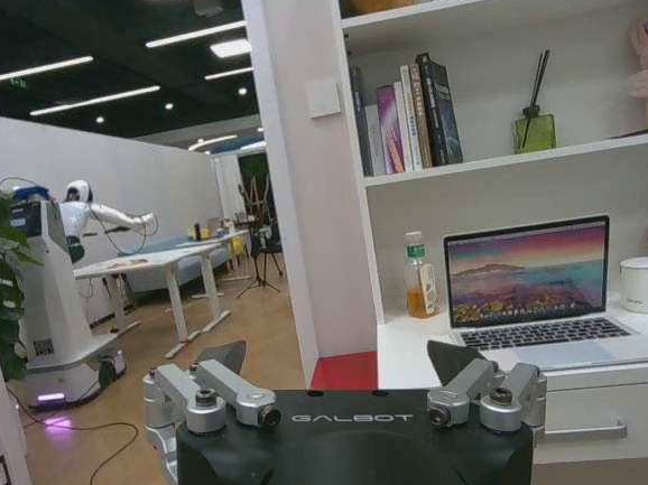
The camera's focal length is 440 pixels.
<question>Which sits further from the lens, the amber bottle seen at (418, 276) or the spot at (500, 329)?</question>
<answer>amber bottle seen at (418, 276)</answer>
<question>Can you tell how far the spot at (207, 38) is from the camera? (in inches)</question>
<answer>263.4</answer>
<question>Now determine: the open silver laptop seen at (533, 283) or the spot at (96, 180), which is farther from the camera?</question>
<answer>spot at (96, 180)</answer>
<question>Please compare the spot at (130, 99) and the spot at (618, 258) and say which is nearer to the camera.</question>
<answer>spot at (618, 258)</answer>
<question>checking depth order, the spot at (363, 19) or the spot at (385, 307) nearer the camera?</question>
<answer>spot at (363, 19)</answer>
